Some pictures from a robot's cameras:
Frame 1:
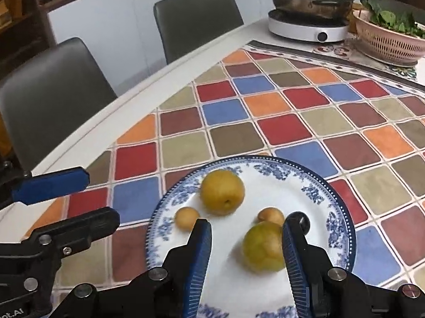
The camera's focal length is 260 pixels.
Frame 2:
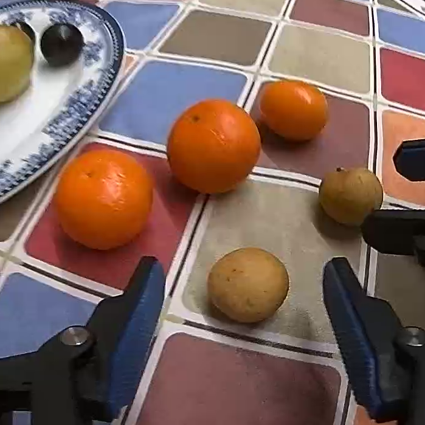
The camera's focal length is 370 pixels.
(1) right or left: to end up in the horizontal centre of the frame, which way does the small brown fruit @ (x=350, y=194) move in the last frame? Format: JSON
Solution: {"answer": "left"}
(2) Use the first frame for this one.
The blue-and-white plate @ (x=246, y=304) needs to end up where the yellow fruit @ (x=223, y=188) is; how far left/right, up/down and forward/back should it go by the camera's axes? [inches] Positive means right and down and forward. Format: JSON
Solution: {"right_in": -0.9, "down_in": -4.0, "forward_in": 2.0}
